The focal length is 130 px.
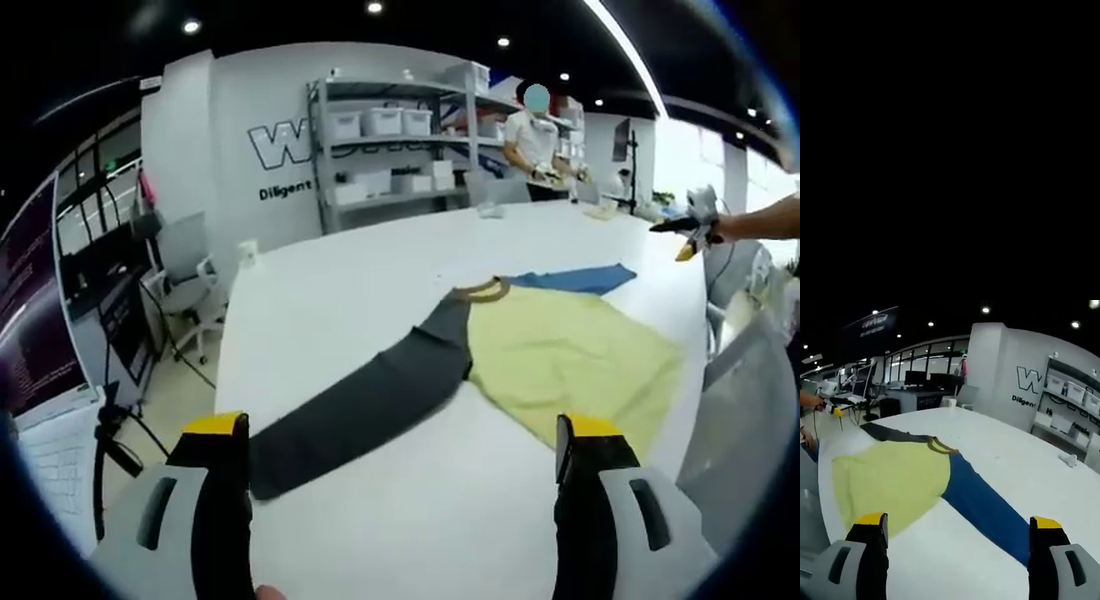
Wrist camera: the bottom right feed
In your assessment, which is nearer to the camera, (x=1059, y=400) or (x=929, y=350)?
(x=1059, y=400)

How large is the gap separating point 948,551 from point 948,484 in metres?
0.181

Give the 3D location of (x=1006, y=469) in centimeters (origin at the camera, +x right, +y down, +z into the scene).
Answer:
(20.5, 7.0, 44.5)

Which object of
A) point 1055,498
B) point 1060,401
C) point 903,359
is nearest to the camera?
point 1055,498

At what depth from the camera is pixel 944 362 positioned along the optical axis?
136.74 inches

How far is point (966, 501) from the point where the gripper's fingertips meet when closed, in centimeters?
19.1

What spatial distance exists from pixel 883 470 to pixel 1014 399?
264.9cm

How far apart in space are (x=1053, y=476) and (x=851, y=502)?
2.334 ft

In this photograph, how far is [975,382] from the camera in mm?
2423

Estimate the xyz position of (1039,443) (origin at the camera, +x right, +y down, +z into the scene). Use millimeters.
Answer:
(594, -46, 734)

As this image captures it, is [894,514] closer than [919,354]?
Yes

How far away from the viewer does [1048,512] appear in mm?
274

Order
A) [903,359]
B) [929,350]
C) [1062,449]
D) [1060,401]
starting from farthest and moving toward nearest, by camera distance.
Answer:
[903,359]
[929,350]
[1062,449]
[1060,401]

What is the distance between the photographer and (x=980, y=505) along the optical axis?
29.5 centimetres

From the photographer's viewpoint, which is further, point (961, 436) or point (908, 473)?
point (961, 436)

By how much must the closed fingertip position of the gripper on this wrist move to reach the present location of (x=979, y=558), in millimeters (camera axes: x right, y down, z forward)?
(38, 141, 57)

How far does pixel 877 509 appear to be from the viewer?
0.804 feet

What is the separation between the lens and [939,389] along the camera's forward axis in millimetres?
2738

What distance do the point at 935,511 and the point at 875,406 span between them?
4.763m

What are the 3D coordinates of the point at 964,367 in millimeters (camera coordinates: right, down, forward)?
(278, -1722, 2370)

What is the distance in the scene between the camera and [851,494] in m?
0.260

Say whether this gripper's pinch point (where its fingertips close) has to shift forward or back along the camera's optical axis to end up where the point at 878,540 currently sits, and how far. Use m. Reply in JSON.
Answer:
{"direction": "back", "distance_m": 0.064}

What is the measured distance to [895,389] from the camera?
98.82 inches

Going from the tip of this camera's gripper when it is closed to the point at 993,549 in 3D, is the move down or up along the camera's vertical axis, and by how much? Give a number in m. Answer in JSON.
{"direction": "down", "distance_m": 0.136}

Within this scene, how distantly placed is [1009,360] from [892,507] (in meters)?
2.937

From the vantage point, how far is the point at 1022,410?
2248 millimetres

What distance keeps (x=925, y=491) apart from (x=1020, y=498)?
268 mm
